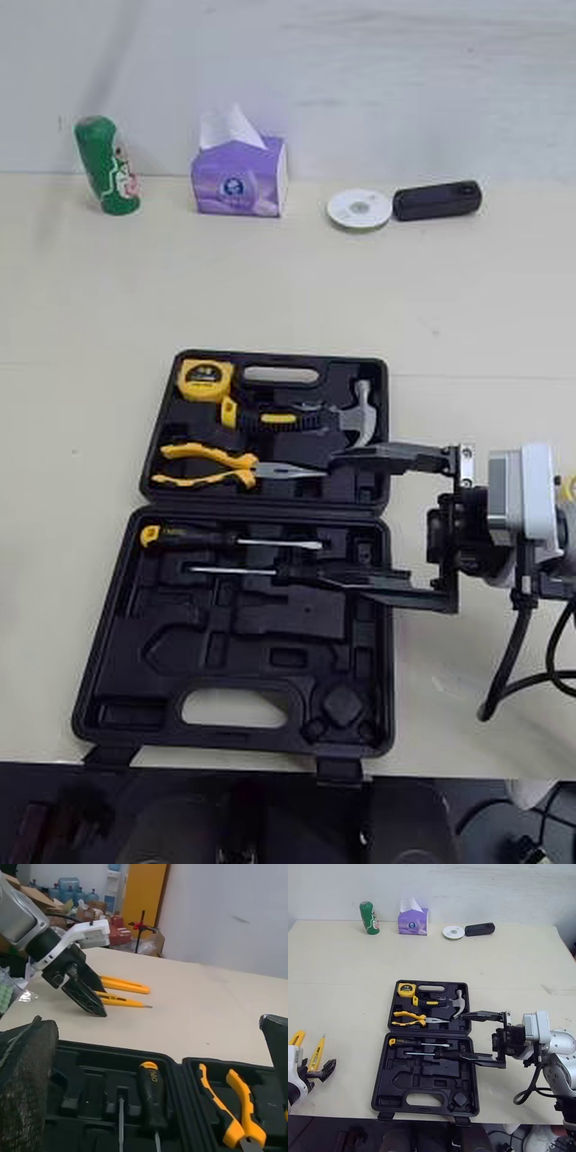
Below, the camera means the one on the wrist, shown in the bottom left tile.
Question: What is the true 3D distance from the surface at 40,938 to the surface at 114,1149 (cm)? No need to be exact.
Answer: Around 28 centimetres.

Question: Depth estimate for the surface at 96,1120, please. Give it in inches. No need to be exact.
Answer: Its depth is about 10 inches.

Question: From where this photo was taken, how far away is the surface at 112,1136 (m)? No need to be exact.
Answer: Looks like 0.22 metres.

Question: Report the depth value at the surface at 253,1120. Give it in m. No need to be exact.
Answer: Depth: 0.25 metres.

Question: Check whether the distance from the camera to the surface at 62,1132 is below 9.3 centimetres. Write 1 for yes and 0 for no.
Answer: 0

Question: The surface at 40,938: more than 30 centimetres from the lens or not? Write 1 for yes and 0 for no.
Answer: 1

